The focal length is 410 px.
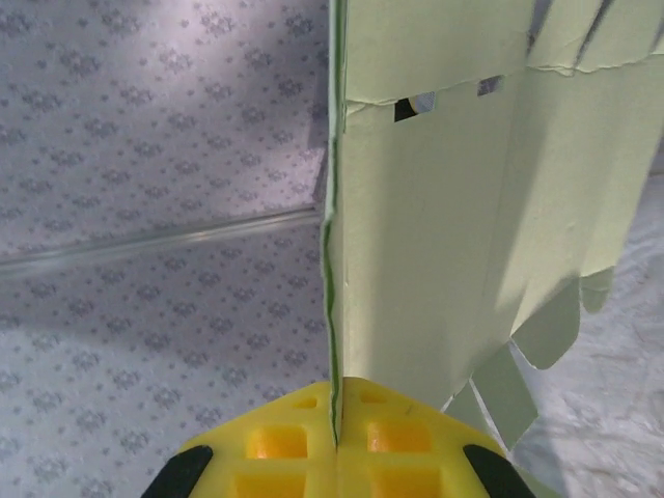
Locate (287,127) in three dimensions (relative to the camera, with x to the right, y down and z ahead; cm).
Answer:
(-9.2, -24.8, 82.0)

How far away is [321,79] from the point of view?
748 millimetres

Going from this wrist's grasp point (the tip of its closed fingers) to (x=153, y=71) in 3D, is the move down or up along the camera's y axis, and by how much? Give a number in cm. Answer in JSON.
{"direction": "up", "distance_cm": 31.3}

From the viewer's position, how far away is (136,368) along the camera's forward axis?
788 mm

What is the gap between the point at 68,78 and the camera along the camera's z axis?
586 mm

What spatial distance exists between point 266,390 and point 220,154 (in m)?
0.48

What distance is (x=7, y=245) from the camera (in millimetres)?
802

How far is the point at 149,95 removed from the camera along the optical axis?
2.153 ft

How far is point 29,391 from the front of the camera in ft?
2.40

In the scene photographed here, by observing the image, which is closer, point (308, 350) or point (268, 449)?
point (268, 449)

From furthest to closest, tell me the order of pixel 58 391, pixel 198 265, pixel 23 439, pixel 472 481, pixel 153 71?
pixel 198 265
pixel 58 391
pixel 23 439
pixel 153 71
pixel 472 481

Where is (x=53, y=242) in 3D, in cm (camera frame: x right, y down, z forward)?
(-58.6, -1.5, 84.0)

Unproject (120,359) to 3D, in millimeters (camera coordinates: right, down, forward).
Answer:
(-419, 217, 792)

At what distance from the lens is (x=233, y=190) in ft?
3.01

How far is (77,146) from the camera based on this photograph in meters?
0.68

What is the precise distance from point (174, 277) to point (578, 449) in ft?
2.62

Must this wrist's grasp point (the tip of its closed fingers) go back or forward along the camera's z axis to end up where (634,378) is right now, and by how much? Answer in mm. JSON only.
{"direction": "forward", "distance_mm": 269}

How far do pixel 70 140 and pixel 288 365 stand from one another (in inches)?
22.76

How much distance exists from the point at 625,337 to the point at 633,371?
32 mm

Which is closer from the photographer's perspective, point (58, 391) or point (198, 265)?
point (58, 391)

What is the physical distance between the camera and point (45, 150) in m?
0.67

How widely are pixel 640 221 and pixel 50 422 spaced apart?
2.984 ft

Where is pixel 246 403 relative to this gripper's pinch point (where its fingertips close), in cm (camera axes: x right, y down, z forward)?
(-17.2, 26.6, 70.0)

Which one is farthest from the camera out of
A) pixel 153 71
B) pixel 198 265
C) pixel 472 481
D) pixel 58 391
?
pixel 198 265

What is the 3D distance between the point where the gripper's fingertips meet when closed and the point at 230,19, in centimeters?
65.2

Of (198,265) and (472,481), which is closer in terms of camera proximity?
(472,481)

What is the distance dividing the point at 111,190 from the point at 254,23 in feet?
1.39
